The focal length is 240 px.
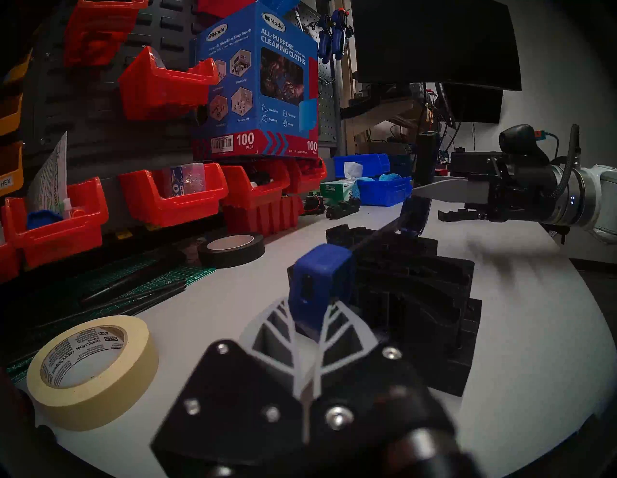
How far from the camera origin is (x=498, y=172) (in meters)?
0.240

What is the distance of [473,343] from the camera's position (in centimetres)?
12.7

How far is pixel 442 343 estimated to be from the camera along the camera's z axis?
4.85 inches

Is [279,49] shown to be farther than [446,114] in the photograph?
No

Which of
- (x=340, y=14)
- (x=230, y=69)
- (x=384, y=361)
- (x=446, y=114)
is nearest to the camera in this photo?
(x=384, y=361)

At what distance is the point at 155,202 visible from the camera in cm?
25.3

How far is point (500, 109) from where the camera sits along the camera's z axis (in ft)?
5.672

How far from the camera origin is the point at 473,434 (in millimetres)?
95

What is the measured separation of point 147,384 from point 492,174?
0.388 m

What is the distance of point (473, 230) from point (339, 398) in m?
0.464

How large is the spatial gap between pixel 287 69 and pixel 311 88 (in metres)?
0.081

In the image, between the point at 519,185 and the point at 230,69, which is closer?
the point at 519,185

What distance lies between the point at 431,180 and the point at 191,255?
1.337ft

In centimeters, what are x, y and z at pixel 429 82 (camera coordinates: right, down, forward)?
(38.3, -49.9, 65.9)

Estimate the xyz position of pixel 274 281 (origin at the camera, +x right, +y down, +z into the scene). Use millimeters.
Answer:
(-42, 52, 295)

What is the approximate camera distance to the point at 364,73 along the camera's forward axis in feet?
2.151

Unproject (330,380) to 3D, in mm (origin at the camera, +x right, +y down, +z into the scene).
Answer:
(7, 44, 70)

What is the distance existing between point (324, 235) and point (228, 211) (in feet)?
0.668

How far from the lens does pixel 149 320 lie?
0.748 ft

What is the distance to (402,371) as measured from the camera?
6.8 cm

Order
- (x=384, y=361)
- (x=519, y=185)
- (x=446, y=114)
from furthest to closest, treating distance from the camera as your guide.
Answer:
(x=446, y=114) → (x=519, y=185) → (x=384, y=361)

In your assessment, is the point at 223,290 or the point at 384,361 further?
the point at 223,290

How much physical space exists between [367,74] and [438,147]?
0.532 m
